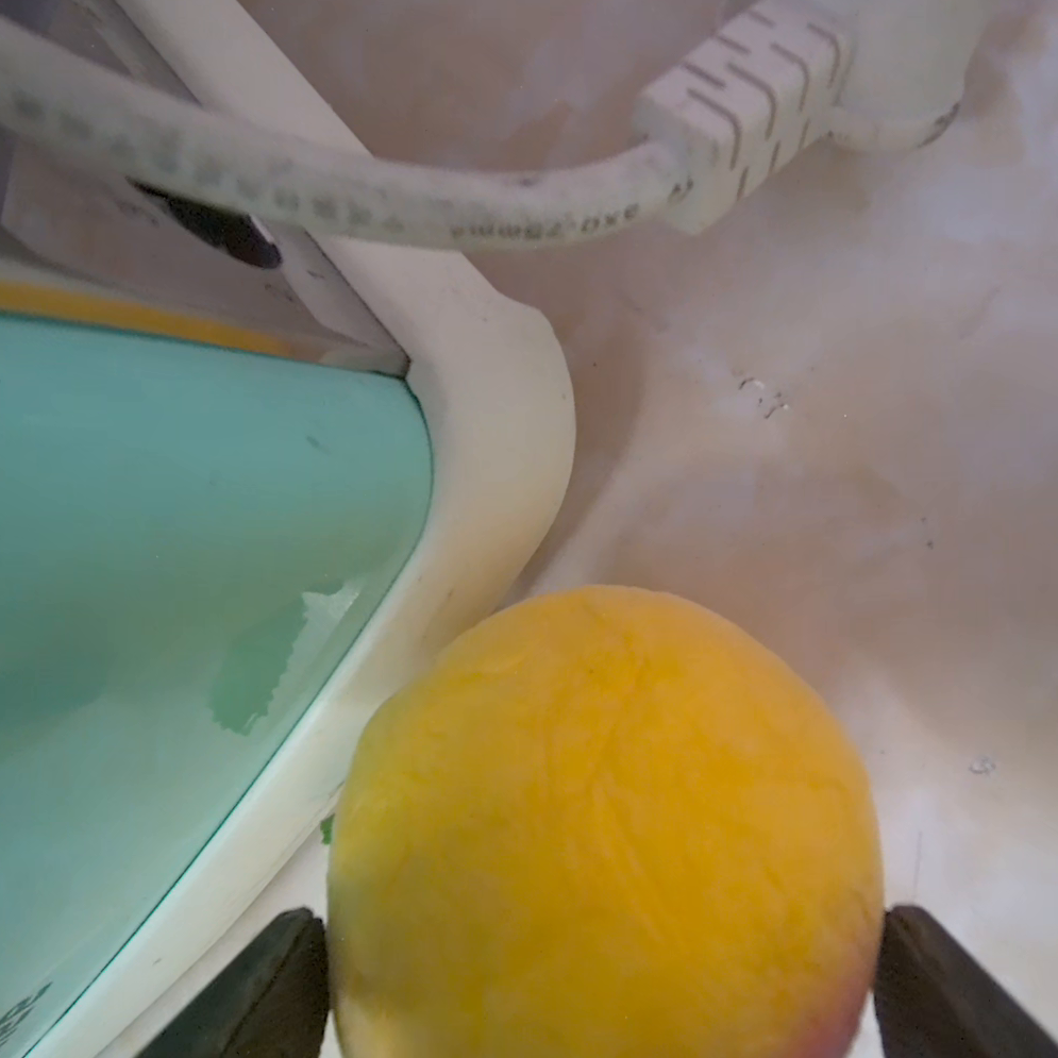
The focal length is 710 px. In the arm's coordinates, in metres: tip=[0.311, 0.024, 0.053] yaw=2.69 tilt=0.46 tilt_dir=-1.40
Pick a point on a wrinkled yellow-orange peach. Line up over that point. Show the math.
Wrinkled yellow-orange peach: pixel (608, 847)
Where the gripper would land: (592, 955)
Offset right in the image: about 0.006 m
Offset up in the image: about 0.022 m
Image right, in the arm's axes = (cos(yaw), sin(yaw)) = (cos(2.69), sin(2.69)) = (-0.900, 0.436)
Image up, in the arm's axes = (-sin(yaw), cos(yaw)) = (-0.436, -0.900)
Move = offset right * image right + offset up * image up = 0.006 * (-0.900, 0.436) + 0.022 * (-0.436, -0.900) = (-0.015, -0.017) m
New position = tip + move = (0.311, 0.024) + (-0.015, -0.017) = (0.296, 0.007) m
Length of the move = sqrt((-0.015)^2 + (-0.017)^2) = 0.023 m
Lined up already (within 0.02 m)? 0.023 >= 0.02, so no
